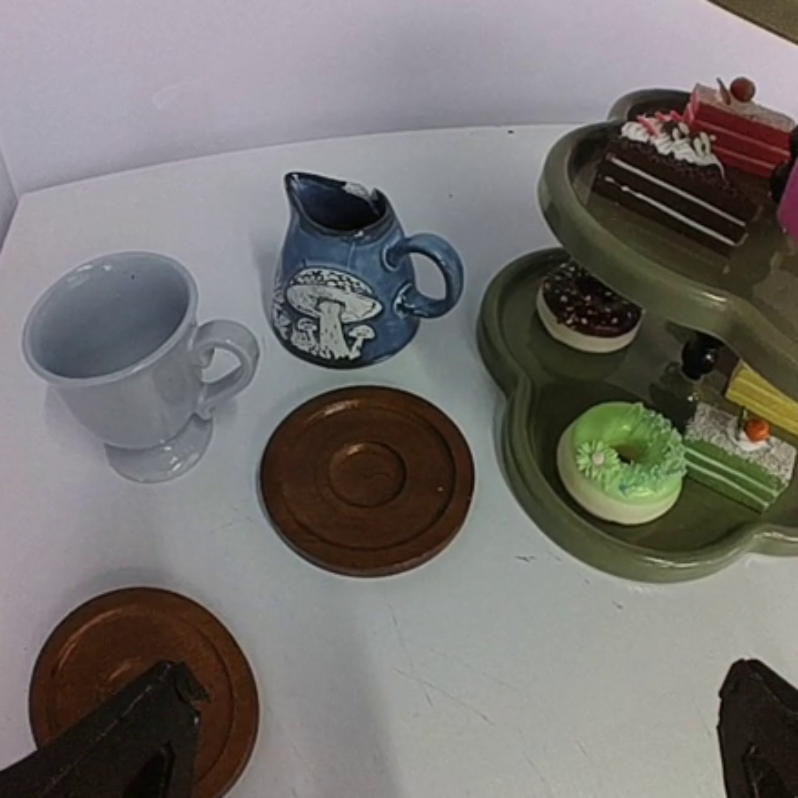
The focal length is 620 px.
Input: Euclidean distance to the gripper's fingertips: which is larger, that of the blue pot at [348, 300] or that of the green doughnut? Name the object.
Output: the blue pot
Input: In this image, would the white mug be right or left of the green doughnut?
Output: left
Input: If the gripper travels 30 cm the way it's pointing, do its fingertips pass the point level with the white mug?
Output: yep
